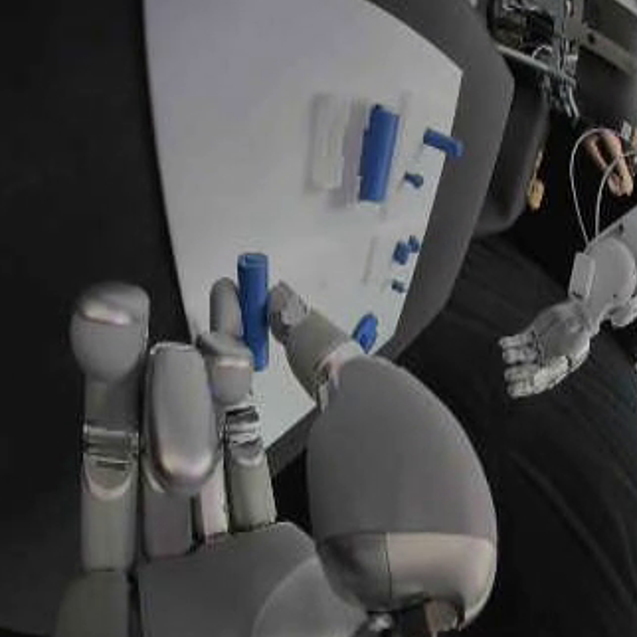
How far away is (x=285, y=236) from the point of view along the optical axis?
0.203 metres

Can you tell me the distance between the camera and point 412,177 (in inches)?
10.76

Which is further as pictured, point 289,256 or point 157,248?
point 289,256

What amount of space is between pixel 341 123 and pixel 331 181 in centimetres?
3.6

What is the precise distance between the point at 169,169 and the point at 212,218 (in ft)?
0.123

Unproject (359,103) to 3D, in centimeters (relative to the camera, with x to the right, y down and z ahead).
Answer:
(3.7, -13.9, 19.6)

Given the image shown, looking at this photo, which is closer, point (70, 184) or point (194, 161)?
point (70, 184)

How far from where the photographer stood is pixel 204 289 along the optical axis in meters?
0.165

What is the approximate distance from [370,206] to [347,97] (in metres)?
0.100

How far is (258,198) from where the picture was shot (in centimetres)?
16.9

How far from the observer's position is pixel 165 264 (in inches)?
5.57

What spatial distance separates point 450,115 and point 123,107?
38.0 cm

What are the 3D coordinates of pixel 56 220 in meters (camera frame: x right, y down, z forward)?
(-0.121, -0.045, 0.085)

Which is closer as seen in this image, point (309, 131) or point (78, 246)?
point (78, 246)

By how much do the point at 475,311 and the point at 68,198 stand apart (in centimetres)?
168.6

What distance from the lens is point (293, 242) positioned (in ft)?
0.695

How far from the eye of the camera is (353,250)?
0.925 ft

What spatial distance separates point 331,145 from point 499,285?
2115 millimetres

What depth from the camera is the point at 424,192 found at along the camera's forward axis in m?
0.349

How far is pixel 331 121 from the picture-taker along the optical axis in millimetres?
174

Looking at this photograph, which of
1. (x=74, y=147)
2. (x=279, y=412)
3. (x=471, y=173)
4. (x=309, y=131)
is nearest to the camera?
(x=74, y=147)

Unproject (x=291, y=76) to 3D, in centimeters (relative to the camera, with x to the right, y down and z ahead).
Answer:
(-1.2, -12.3, 14.6)

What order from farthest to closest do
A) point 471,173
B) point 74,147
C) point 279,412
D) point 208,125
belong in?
1. point 471,173
2. point 279,412
3. point 208,125
4. point 74,147
